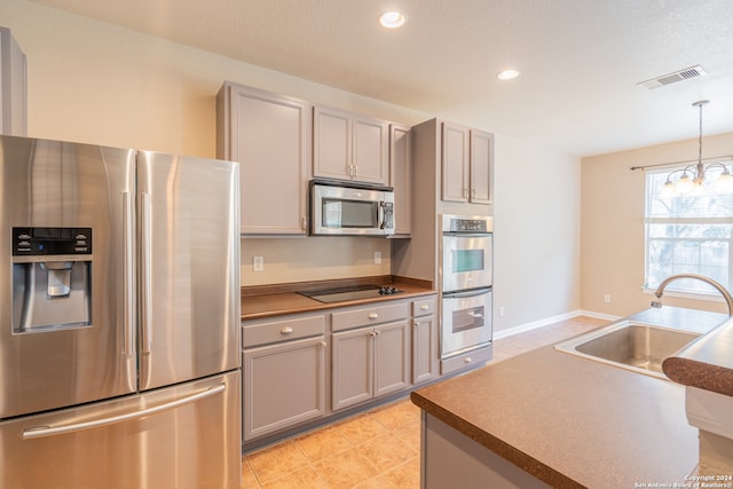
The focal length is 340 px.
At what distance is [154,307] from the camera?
1623 mm

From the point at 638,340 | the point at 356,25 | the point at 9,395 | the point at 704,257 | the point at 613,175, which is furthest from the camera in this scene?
the point at 613,175

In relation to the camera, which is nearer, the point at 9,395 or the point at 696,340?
the point at 696,340

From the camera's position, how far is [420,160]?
10.4 feet

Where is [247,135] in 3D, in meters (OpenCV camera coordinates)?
(-0.81, -0.74, 2.33)

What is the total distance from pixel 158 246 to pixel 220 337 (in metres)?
0.56

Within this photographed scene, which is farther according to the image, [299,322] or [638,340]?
[299,322]

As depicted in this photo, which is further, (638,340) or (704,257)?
(704,257)

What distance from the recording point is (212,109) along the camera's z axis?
2488 mm

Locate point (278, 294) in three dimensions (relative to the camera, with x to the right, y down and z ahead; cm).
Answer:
(-70, 40, 273)

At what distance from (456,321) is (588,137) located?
3.38 meters

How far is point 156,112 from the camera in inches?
90.5

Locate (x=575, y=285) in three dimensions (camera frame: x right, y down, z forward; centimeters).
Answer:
(351, 69, 573)

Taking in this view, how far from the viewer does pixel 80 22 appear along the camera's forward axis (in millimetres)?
2076

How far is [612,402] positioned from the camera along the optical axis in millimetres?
957

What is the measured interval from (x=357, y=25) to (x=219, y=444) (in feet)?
8.41

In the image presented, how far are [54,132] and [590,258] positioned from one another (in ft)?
22.1

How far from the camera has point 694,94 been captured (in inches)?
125

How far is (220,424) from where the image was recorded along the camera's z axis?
5.97ft

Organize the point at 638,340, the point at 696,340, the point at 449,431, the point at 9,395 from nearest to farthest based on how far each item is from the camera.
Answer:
the point at 696,340
the point at 449,431
the point at 9,395
the point at 638,340

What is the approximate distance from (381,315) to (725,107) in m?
4.11

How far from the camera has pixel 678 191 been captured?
3.35 meters

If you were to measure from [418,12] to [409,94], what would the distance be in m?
1.21
